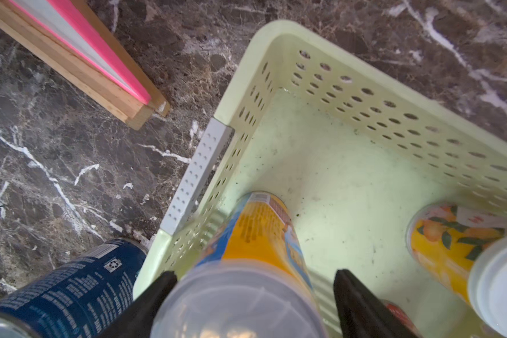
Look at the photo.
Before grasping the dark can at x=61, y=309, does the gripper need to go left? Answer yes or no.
Yes
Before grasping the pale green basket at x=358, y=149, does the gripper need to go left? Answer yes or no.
No
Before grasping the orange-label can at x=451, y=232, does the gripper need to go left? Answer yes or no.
No
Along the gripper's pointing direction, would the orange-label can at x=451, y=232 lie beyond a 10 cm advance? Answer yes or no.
No
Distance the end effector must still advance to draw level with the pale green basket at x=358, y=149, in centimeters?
Roughly 11.6 cm
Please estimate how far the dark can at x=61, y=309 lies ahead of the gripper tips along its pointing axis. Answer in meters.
Roughly 0.018 m
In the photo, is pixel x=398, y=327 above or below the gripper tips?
Below
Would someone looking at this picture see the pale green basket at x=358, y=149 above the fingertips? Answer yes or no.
Yes
